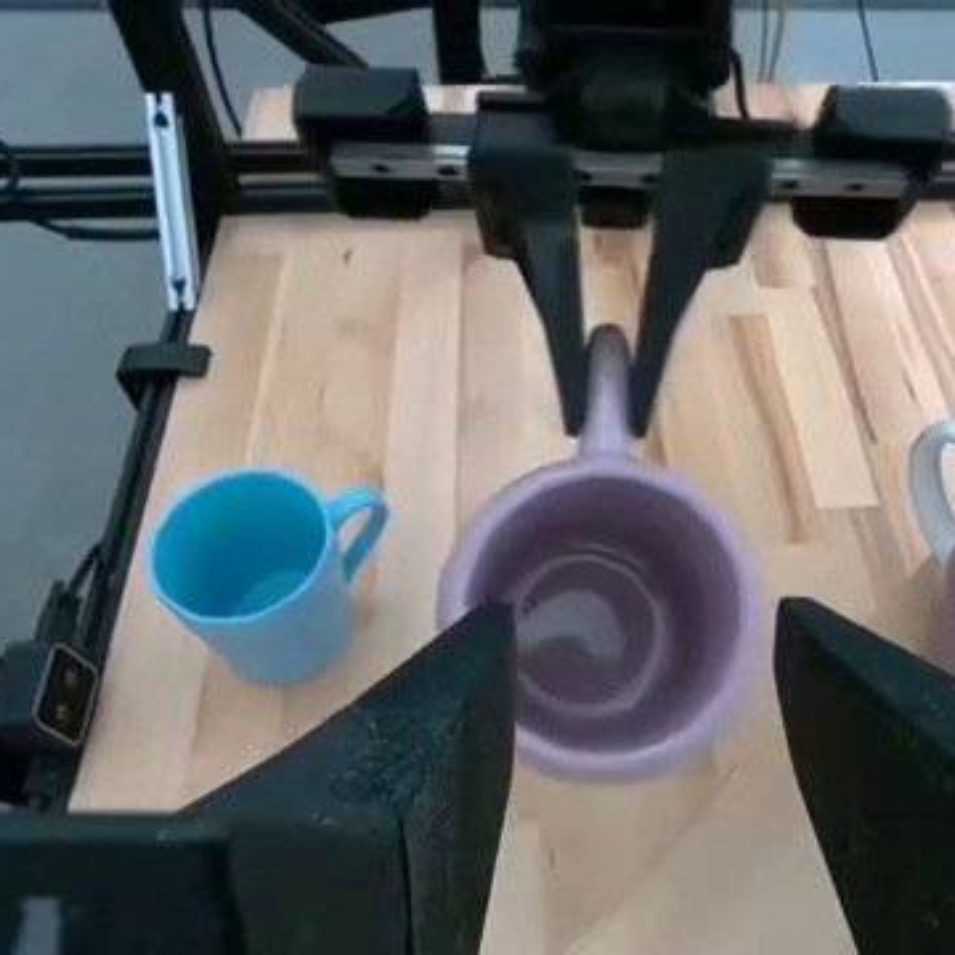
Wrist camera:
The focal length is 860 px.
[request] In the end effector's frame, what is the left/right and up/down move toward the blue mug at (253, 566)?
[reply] The gripper should go 7.6 inches to the left and 6.3 inches down.
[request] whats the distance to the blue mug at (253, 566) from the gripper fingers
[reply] 16.7 inches, roughly.
